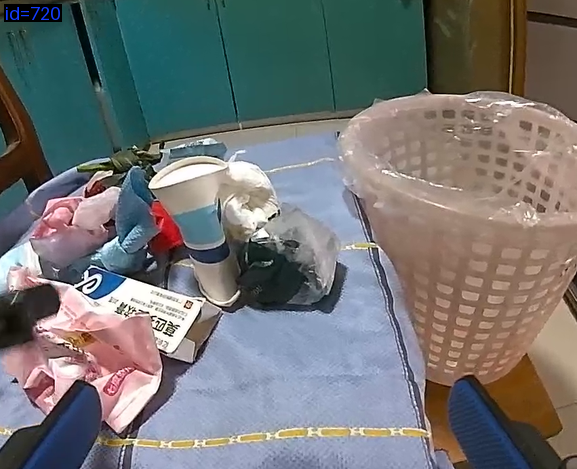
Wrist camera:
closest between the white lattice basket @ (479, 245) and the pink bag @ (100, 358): the pink bag
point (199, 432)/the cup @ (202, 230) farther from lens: the cup @ (202, 230)
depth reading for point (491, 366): 38 cm
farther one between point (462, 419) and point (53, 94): point (53, 94)
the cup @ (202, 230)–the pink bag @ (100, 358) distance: 10 cm
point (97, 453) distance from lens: 20 cm
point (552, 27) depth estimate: 131 cm
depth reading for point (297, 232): 26 cm
